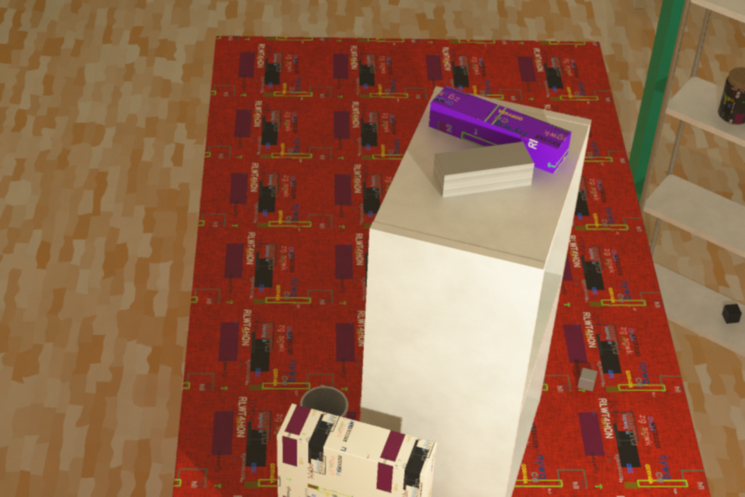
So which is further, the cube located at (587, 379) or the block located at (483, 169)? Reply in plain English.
Ranking the cube located at (587, 379) and the block located at (483, 169) by depth, the farther comes out as the cube.
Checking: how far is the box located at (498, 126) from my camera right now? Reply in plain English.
The camera is separated from the box located at (498, 126) by 5.8 ft.
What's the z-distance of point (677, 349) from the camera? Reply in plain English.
The camera's distance to point (677, 349) comes out to 11.7 ft.
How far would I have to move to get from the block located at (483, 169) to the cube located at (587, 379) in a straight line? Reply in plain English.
Between the block located at (483, 169) and the cube located at (587, 379), the distance is 2.1 ft.
